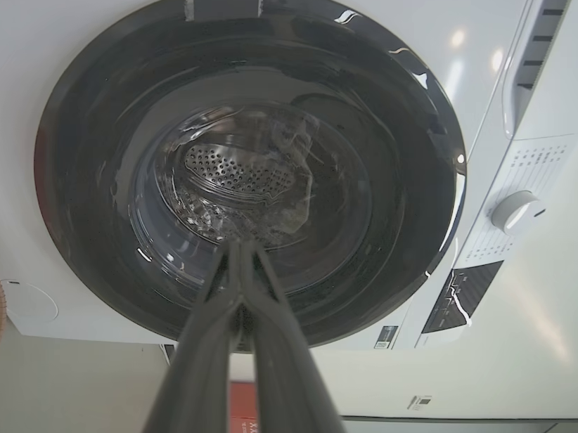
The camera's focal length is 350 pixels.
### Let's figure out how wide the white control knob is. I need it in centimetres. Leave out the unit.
5.9

